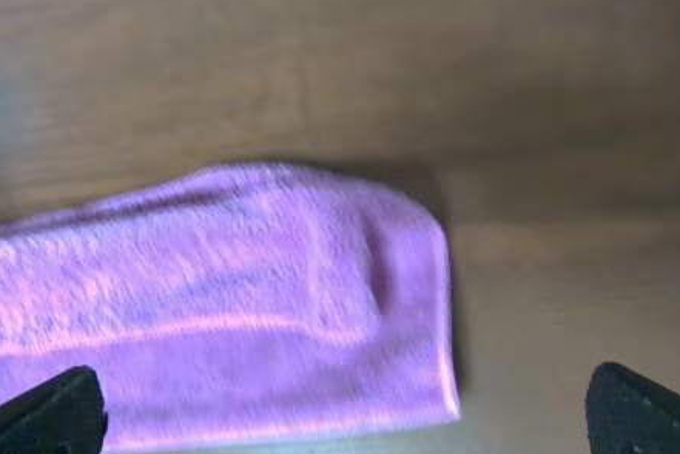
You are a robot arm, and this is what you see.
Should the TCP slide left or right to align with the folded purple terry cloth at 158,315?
left

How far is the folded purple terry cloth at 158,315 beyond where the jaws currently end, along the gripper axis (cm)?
about 11.7 cm

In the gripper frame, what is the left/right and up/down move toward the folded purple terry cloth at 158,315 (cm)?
left 8.3 cm and down 6.3 cm

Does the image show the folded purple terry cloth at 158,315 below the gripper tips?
no

